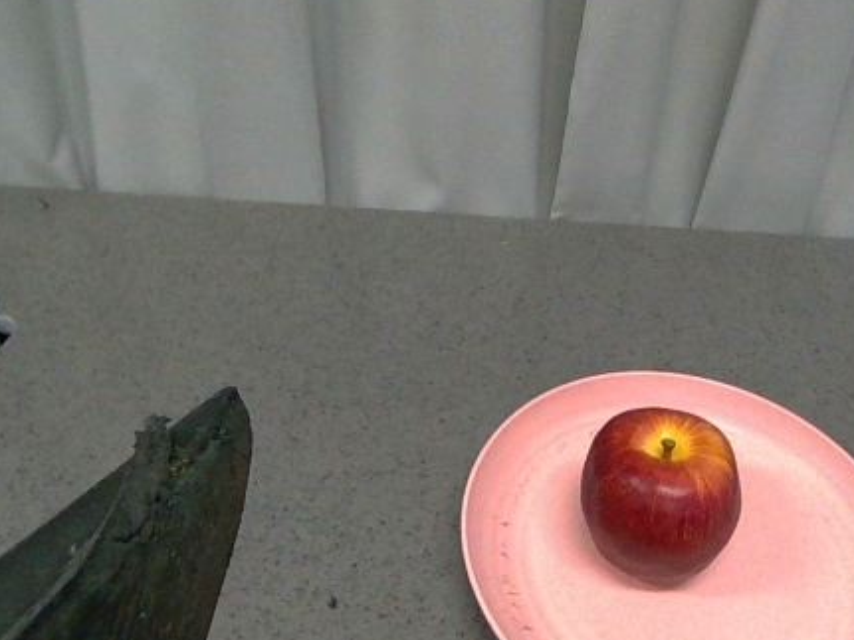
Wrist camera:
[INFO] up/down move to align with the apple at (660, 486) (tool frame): down 20 cm
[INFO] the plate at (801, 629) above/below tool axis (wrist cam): down 27 cm
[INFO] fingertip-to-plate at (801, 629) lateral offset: right 14 cm
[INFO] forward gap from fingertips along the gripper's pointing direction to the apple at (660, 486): 18 cm
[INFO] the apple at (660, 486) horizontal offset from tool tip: right 6 cm
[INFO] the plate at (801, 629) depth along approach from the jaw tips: 16 cm
